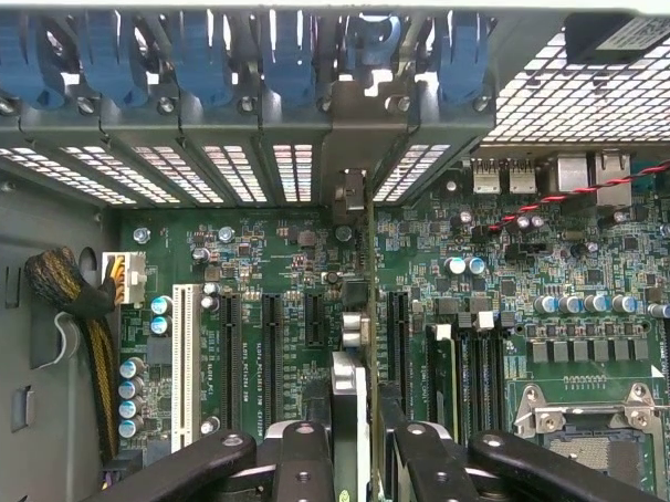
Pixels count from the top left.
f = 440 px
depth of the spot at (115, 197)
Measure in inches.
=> 7.5 inches
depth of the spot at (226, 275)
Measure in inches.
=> 8.6 inches
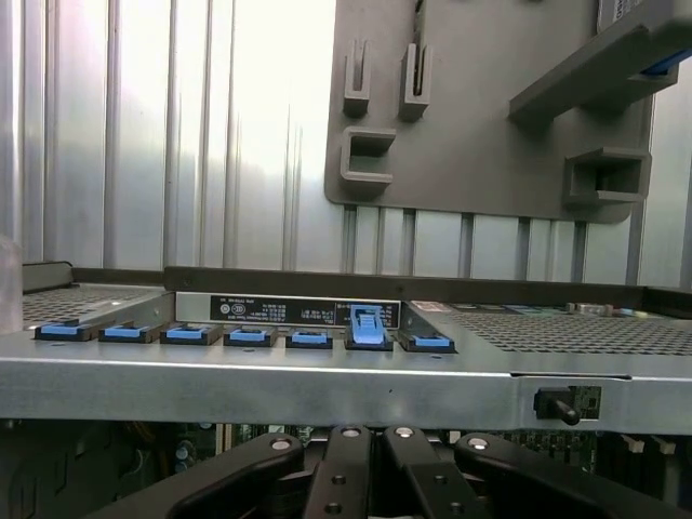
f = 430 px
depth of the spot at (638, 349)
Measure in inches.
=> 6.3 inches
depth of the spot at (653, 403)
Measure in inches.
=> 4.9 inches
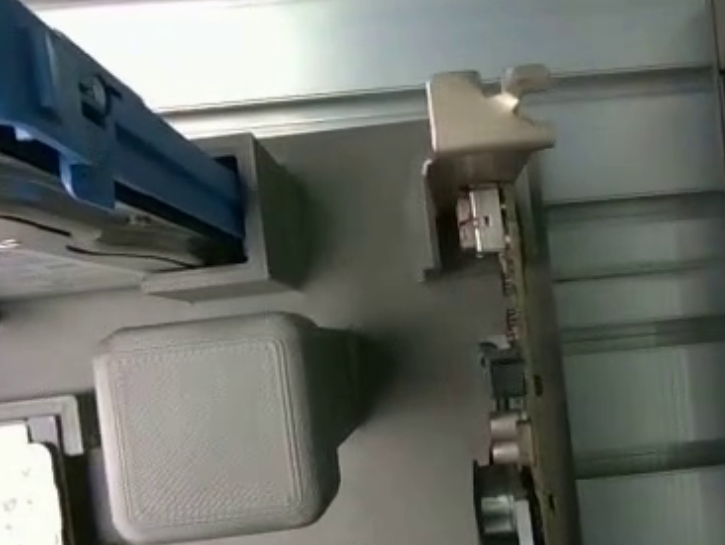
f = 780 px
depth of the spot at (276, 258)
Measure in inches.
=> 8.6 inches
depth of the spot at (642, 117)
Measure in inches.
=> 9.7 inches
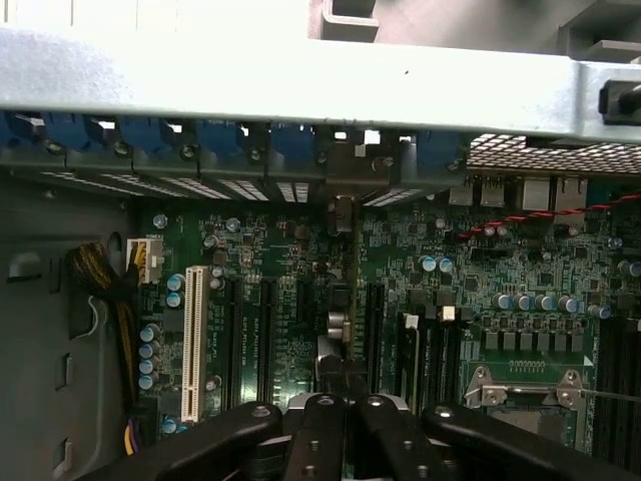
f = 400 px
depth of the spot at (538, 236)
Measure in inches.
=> 9.4 inches
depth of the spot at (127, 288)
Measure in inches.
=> 7.0 inches
